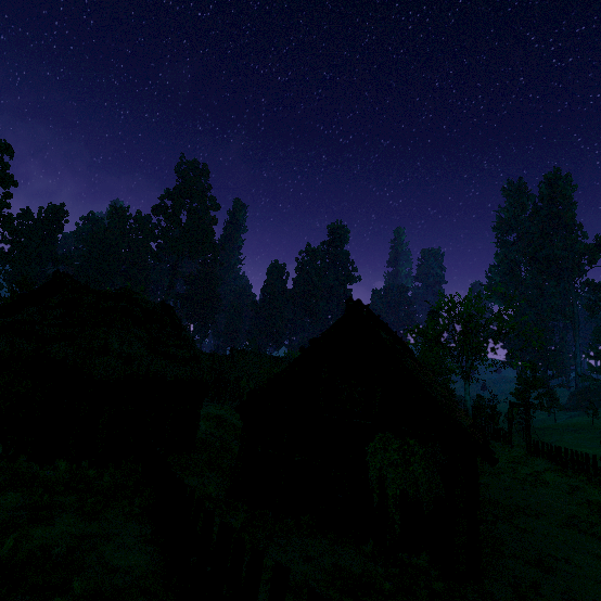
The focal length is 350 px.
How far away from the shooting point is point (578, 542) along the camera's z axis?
46.6 ft

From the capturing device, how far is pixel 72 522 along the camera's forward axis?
266 inches

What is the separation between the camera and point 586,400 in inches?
3034

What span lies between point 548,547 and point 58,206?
91.8 m

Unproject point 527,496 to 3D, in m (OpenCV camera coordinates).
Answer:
(12.79, 11.01, 19.89)

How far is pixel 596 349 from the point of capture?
238 feet

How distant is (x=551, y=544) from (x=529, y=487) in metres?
8.37

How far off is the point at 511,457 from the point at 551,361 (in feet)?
219

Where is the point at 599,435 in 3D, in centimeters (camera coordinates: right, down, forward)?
(4030, 1817, 4769)

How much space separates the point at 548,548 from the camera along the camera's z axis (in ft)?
42.9

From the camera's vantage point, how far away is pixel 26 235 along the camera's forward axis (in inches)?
2524

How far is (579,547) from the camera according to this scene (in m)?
13.7

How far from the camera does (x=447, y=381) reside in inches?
2356

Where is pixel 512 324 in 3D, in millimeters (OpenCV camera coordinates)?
(21877, 2483, 36229)

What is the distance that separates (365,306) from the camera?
14.4m
